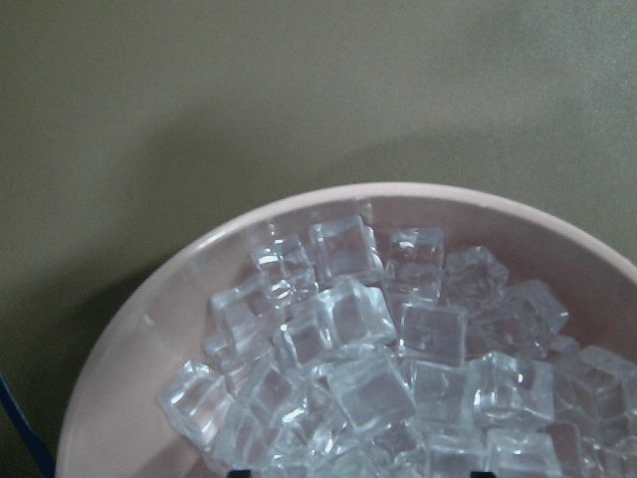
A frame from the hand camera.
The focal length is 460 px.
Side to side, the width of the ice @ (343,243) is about 0.023 m.
